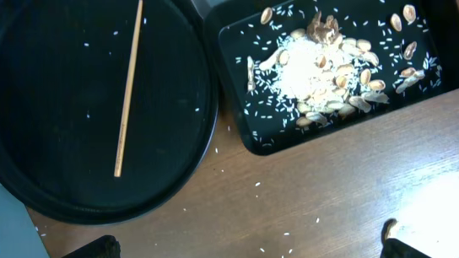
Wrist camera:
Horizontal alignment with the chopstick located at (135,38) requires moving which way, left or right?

left

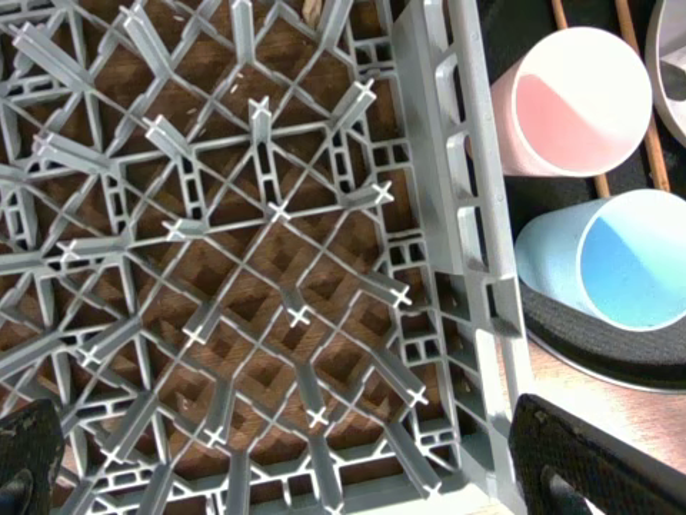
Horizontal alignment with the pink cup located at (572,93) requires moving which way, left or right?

right

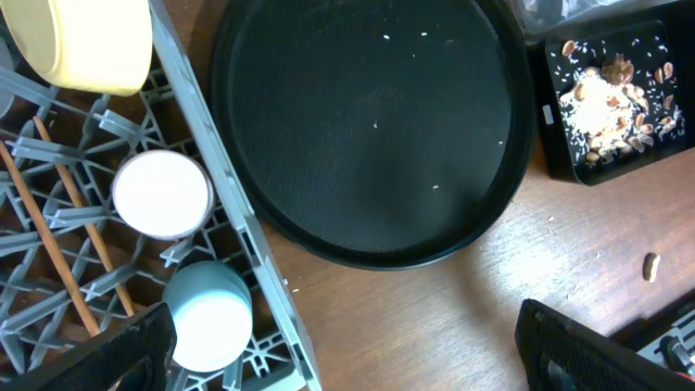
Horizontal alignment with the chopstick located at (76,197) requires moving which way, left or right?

left

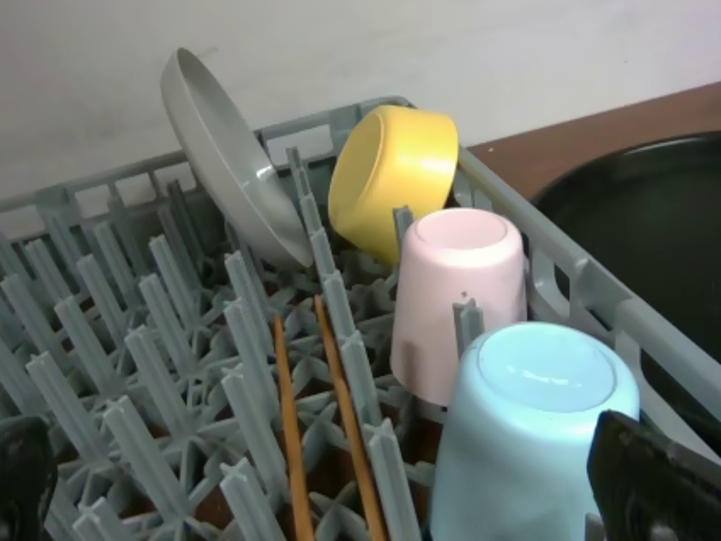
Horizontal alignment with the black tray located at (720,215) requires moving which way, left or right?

right

